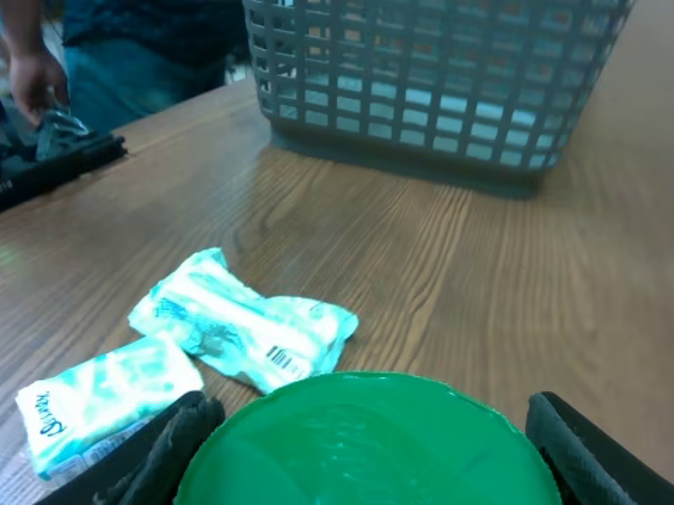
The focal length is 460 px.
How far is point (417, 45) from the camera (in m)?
0.429
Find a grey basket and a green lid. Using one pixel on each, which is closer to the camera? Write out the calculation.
Grey basket: pixel (441, 82), depth ~ 44.3 cm
Green lid: pixel (354, 439), depth ~ 8.8 cm
Compare the depths: 8.8 < 44.3
Closer to the camera: green lid
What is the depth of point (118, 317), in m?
0.302
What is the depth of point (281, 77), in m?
0.487
